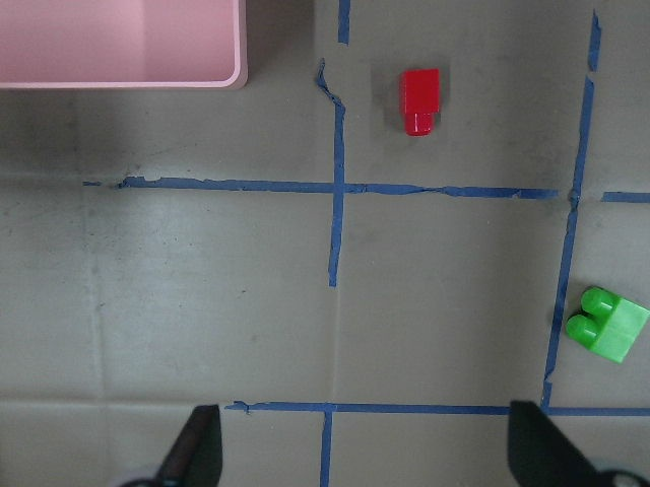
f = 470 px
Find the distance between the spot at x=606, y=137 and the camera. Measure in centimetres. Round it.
~46 cm
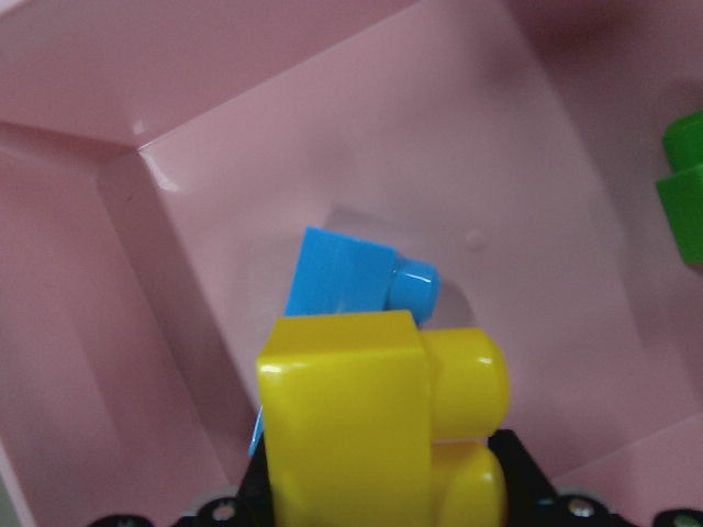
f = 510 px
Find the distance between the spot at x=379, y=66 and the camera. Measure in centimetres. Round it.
~24 cm
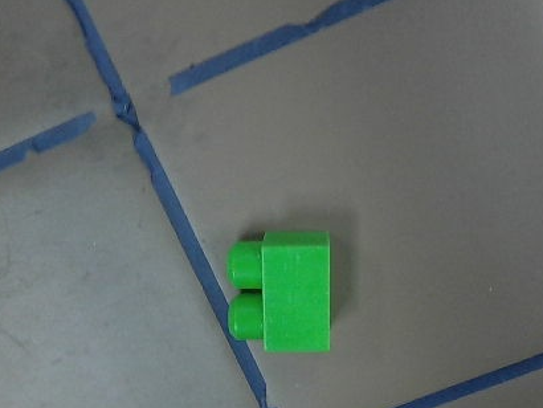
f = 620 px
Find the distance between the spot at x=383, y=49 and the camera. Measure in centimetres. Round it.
~33 cm
